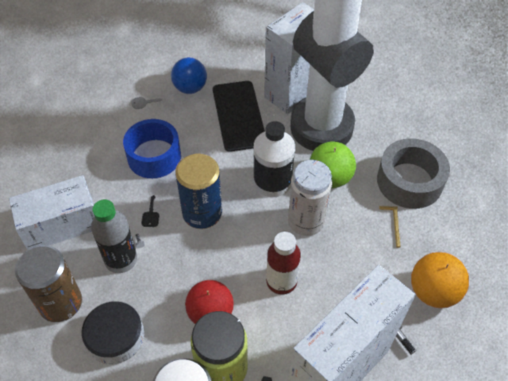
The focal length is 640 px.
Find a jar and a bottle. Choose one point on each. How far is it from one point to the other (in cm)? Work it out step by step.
Jar: at (309, 198), depth ≈ 94.4 cm
Bottle: at (113, 237), depth ≈ 91.6 cm
Offset across the image ≈ 28.7 cm
Depth offset = 94.4 - 91.6 = 2.8 cm
Total distance = √(offset across the image² + depth offset²) = √(28.7² + 2.8²) = 28.8 cm
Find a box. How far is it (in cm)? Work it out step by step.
Position in the image: (285, 61)
Edges: (282, 110), (290, 10)
Span in the image = √((290 - 282)² + (110 - 10)²) = 100 px
Physical span ≈ 18.3 cm
Distance = focal length · physical span / span in the image = 640 · 18.3 / 100 = 117.1 cm
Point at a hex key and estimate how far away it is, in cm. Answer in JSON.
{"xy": [395, 222], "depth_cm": 104.6}
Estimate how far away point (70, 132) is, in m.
1.160
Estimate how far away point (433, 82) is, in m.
1.233
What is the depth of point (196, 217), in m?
1.013
